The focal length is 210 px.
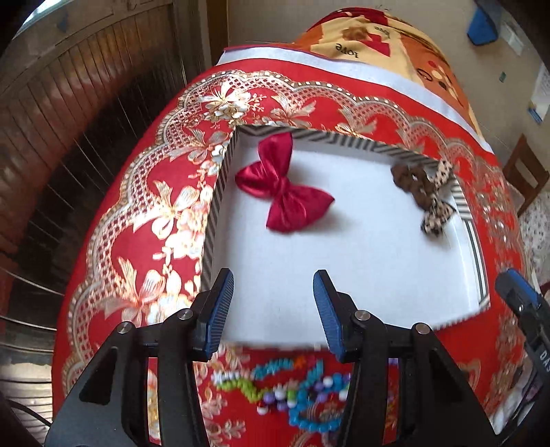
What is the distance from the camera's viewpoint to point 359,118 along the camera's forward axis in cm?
29.6

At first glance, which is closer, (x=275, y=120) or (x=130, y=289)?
(x=130, y=289)

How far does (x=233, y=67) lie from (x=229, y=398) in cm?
48.8

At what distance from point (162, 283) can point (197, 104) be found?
0.956 ft

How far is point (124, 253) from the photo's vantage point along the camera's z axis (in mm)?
189

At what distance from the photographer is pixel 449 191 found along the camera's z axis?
0.795ft

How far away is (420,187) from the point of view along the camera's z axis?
230 millimetres

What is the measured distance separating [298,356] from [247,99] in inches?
14.17

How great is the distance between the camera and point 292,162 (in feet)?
0.83

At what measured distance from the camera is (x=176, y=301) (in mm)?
174

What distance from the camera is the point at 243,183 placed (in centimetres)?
22.2

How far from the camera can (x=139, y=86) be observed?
0.33 m

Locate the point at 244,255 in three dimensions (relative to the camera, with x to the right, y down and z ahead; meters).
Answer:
(-0.026, 0.028, 0.196)

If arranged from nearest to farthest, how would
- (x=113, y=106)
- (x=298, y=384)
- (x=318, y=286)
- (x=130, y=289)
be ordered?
(x=318, y=286), (x=298, y=384), (x=130, y=289), (x=113, y=106)

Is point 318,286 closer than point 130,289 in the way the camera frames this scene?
Yes

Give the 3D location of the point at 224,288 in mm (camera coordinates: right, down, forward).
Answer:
(-24, 32, 102)

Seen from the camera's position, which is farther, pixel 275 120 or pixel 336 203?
pixel 275 120

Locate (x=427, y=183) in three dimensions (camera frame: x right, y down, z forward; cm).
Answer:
(21.9, -5.9, 23.7)

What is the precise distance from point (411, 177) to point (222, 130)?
272mm

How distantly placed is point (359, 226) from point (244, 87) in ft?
0.96

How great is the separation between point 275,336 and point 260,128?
0.22m

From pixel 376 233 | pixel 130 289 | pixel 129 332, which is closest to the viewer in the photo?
pixel 129 332

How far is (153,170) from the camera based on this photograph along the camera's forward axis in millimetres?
241
